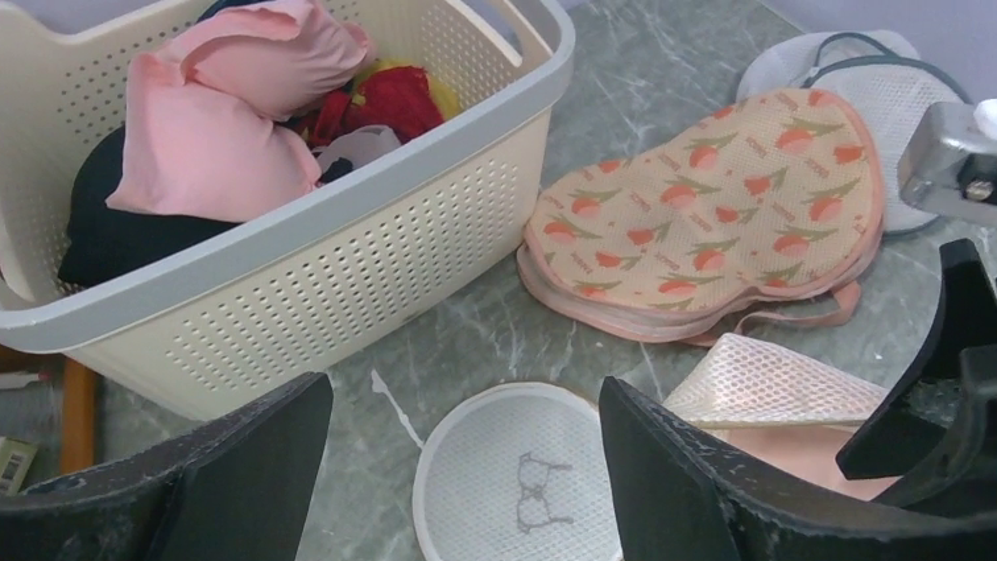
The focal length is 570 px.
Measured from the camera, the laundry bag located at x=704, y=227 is 48.7 cm away.
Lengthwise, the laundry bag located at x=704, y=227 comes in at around 30.8 cm.
